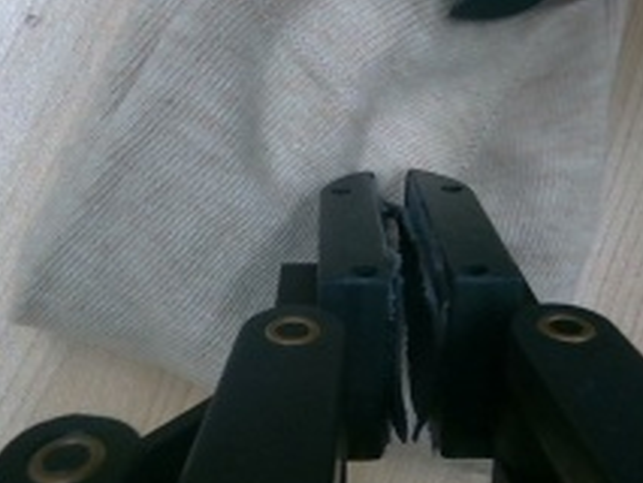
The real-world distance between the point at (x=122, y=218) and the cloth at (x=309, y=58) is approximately 38 millimeters.
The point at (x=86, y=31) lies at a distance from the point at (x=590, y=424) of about 104 millimeters.
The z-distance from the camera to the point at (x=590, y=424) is 57 millimeters.
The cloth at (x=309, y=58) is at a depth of 104 millimeters.
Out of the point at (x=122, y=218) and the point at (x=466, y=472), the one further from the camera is the point at (x=466, y=472).
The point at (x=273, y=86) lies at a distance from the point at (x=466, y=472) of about 77 millimeters.
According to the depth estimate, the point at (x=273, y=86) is 104 millimeters from the camera.
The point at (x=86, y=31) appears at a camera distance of 117 millimeters.
